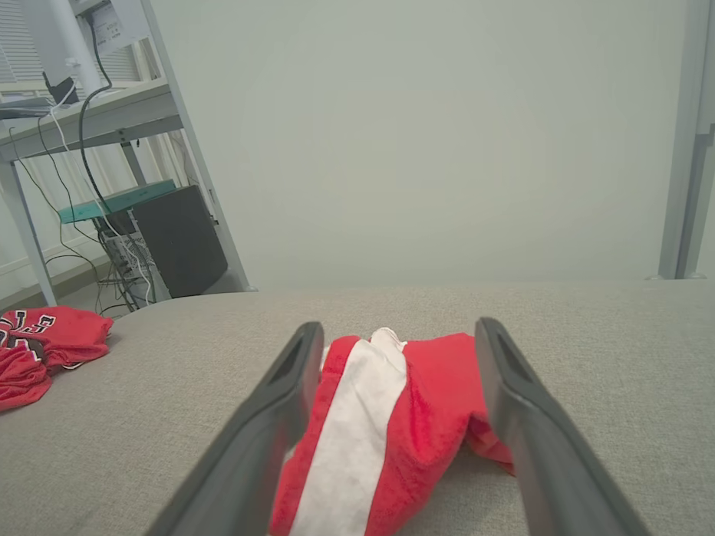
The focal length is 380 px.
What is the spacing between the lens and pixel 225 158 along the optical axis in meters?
0.904

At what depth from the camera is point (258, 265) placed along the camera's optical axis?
99.7 cm

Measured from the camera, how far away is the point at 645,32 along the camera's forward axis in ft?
1.764

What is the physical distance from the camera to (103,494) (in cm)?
28.1

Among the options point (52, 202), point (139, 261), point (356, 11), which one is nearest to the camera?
point (356, 11)

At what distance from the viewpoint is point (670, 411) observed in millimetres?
224

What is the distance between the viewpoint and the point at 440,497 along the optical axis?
8.27 inches

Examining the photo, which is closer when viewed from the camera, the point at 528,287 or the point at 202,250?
the point at 528,287

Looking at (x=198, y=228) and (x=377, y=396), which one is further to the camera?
(x=198, y=228)

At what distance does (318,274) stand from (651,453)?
79.1cm

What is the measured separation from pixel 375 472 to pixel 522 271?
659 mm

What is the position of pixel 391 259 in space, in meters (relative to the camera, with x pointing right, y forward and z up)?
(0.076, 0.848, 0.018)

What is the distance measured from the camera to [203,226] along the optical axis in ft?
6.419

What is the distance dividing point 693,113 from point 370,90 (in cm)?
53.6

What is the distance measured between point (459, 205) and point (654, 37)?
388mm

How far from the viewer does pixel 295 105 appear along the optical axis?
78.9 cm

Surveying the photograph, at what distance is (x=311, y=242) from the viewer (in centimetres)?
91.0

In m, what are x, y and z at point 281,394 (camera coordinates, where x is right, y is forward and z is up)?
(-0.016, 0.080, -0.027)

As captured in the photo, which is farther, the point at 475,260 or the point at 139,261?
the point at 139,261

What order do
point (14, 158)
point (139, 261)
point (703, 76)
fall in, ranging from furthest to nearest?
point (139, 261) → point (14, 158) → point (703, 76)

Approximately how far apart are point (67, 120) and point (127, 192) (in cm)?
43.8

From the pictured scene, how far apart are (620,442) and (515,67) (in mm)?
606

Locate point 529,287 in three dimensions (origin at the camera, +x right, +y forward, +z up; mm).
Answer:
(212, 447, -24)
